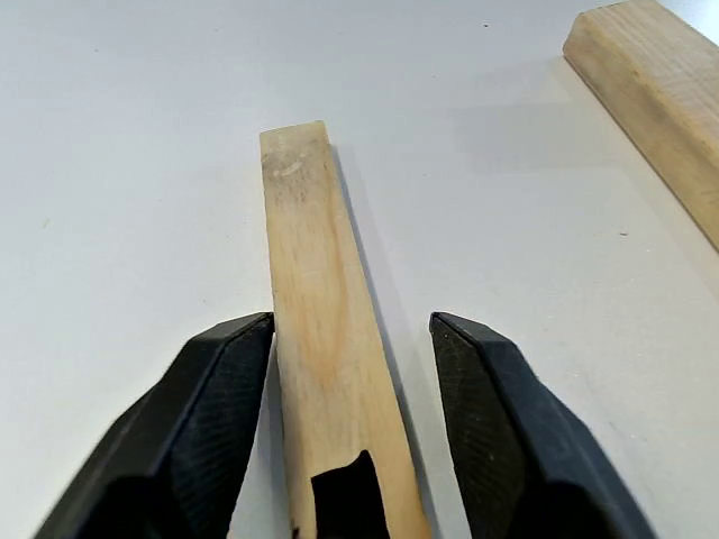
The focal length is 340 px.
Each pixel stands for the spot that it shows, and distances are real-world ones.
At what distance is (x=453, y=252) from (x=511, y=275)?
0.070 feet

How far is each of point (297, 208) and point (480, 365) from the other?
0.08 m

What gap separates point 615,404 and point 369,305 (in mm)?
75

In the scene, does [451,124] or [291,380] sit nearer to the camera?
[291,380]

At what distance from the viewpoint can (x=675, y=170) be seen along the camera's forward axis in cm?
12.6

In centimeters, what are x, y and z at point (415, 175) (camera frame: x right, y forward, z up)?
(2.3, 14.0, 4.9)

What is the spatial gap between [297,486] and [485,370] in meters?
0.05

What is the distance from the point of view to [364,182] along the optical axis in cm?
13.9

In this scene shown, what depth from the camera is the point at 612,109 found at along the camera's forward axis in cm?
14.9

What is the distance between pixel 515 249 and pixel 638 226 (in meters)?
0.05

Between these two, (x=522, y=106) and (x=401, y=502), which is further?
(x=522, y=106)

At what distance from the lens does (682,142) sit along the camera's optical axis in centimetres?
12.1

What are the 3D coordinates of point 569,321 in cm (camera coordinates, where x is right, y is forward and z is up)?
(6.7, 10.9, -0.9)

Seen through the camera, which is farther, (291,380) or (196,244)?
(196,244)

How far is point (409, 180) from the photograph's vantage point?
0.14m

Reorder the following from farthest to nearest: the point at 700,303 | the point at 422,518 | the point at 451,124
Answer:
the point at 451,124 > the point at 700,303 > the point at 422,518

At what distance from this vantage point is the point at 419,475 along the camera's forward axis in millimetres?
100

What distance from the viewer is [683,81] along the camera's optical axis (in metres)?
0.13

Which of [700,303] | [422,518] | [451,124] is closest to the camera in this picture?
[422,518]

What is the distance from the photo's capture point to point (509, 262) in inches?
4.71

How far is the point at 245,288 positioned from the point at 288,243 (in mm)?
26

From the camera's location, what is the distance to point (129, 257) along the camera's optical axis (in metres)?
0.13

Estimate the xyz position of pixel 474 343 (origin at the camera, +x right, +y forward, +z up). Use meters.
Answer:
(0.024, 0.071, -0.010)
